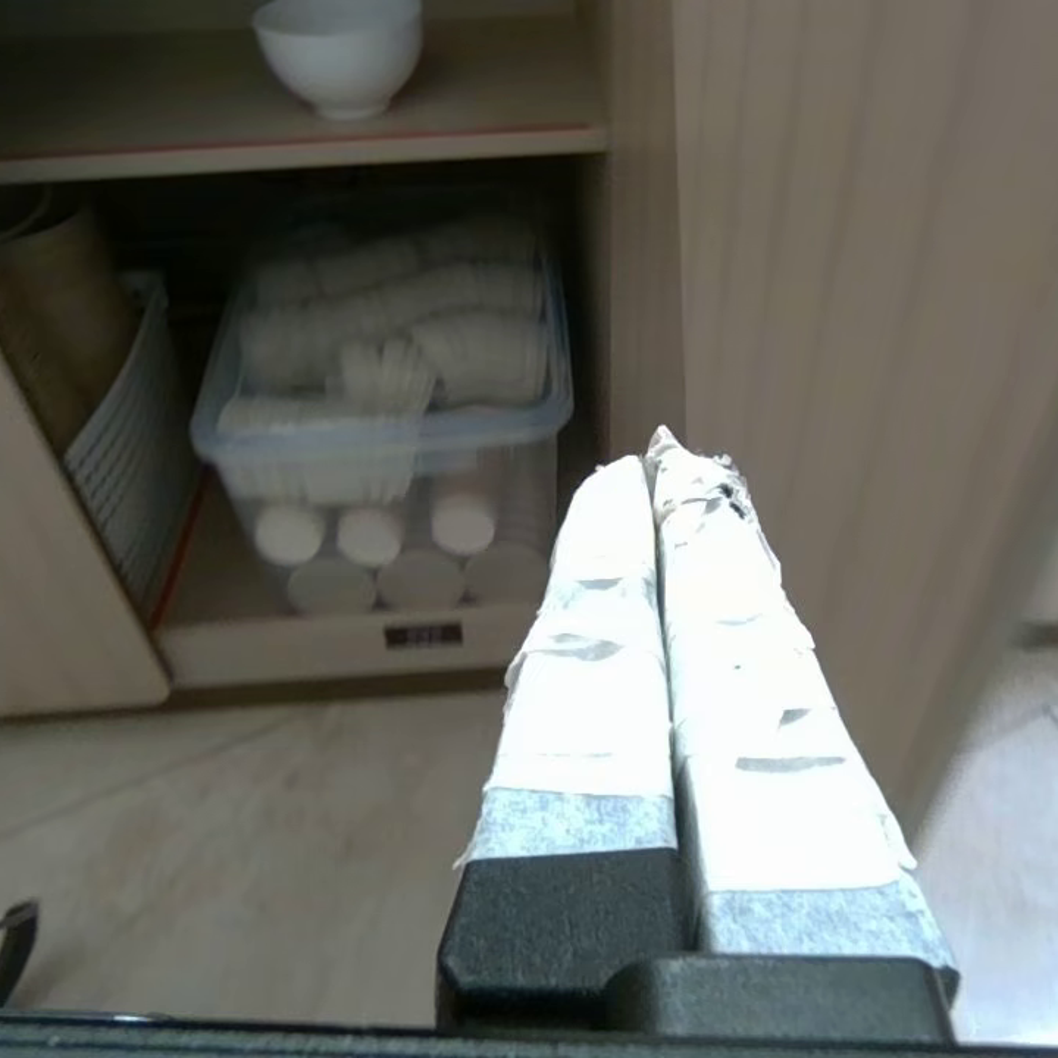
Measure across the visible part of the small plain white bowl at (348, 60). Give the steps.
True size ≈ 10.1 cm
Endpoints: (266, 60), (418, 60)
Apparent size = 418 - 266 = 152 px
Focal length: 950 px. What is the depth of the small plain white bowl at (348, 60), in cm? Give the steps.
Depth = focal length × true size / apparent size = 950 × 10.1 / 152 = 63.1 cm
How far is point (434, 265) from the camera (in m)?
0.932
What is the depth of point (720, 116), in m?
0.389
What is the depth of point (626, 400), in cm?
65.2
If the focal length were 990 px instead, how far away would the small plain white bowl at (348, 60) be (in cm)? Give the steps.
Depth = focal length × true size / apparent size = 990 × 10.1 / 152 = 65.8 cm
